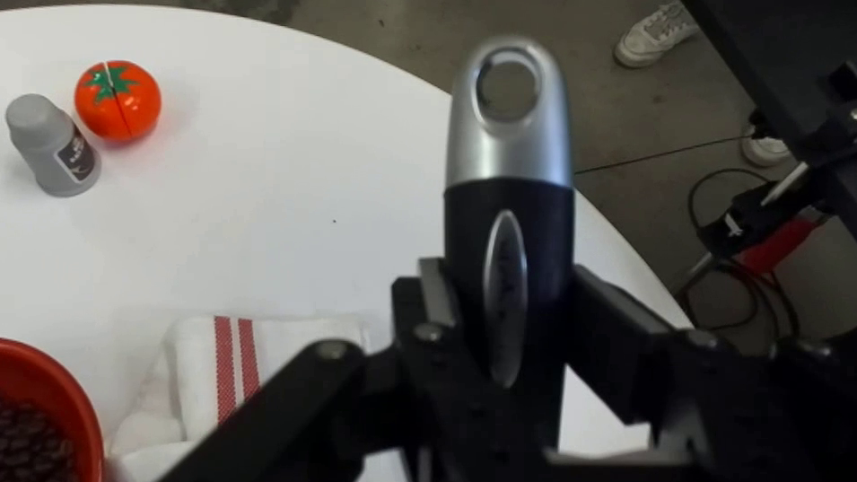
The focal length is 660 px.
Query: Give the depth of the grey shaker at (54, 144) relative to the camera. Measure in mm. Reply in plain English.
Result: The distance between the lens and the grey shaker at (54, 144) is 426 millimetres.
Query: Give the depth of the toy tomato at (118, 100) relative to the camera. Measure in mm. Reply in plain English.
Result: The distance between the lens and the toy tomato at (118, 100) is 459 millimetres.
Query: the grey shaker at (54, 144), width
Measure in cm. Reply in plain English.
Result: Measured across, the grey shaker at (54, 144) comes to 3.9 centimetres.
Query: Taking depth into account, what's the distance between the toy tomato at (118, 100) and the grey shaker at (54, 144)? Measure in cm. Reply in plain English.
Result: In the real scene, the toy tomato at (118, 100) and the grey shaker at (54, 144) are separated by 5.5 centimetres, point to point.
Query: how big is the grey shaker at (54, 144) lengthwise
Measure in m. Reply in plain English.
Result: The object referred to as the grey shaker at (54, 144) is roughly 0.077 metres long.
